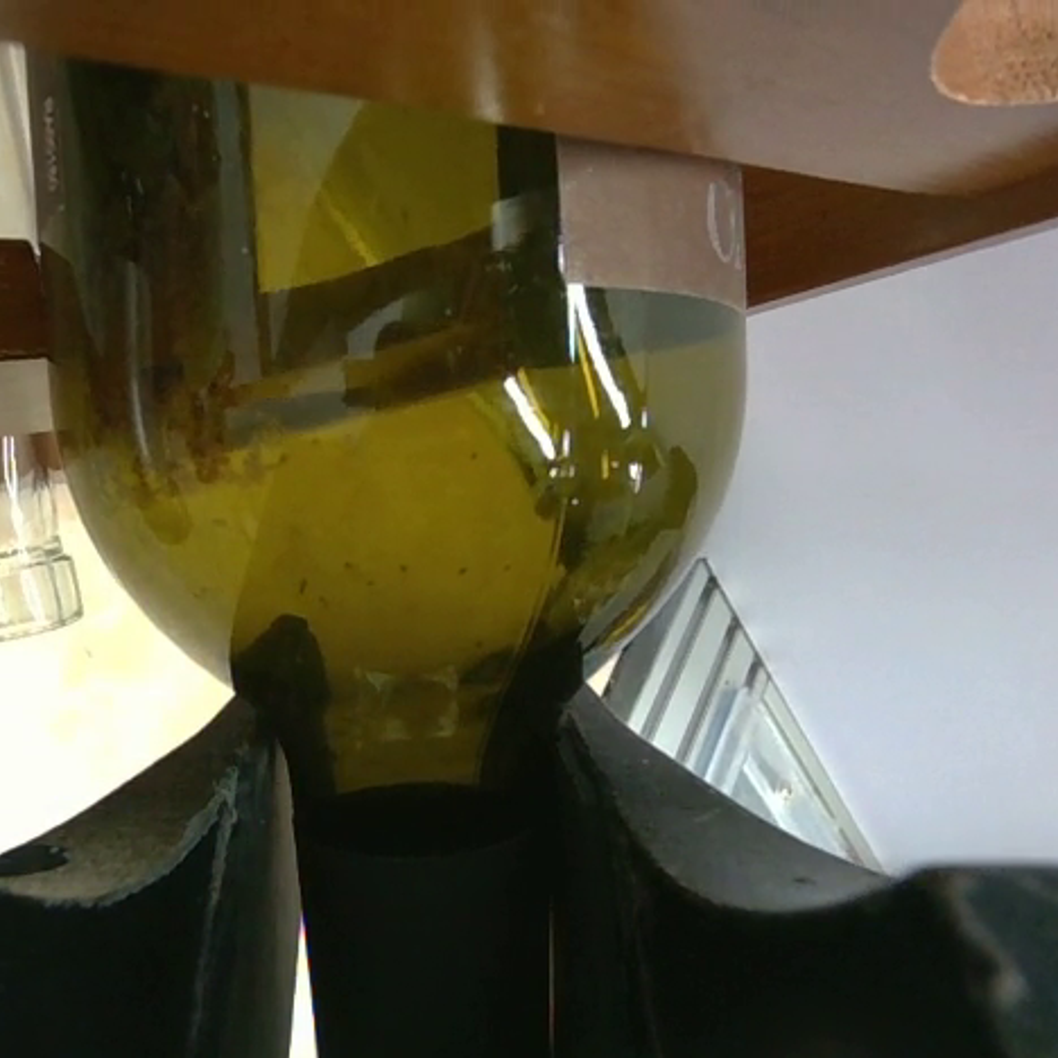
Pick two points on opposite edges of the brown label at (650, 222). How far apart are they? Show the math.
Physical size ≈ 1.4 cm
Edge pixels: (641, 288), (661, 151)
Size in pixels = sqrt((661 - 641)^2 + (288 - 151)^2) = 138 px
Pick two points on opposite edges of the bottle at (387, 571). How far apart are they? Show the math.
Physical size ≈ 6.1 cm
Edge pixels: (114, 571), (681, 571)
Size in pixels = 681 - 114 = 567 px
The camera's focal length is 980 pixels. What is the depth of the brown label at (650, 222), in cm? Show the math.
Depth = focal length * physical size / size in pixels = 980 * 1.4 / 138 = 9.9 cm
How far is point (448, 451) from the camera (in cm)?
8.8
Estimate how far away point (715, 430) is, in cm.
10.3
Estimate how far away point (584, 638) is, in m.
0.102
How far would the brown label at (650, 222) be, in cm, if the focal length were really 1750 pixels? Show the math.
Depth = focal length * physical size / size in pixels = 1750 * 1.4 / 138 = 17.8 cm
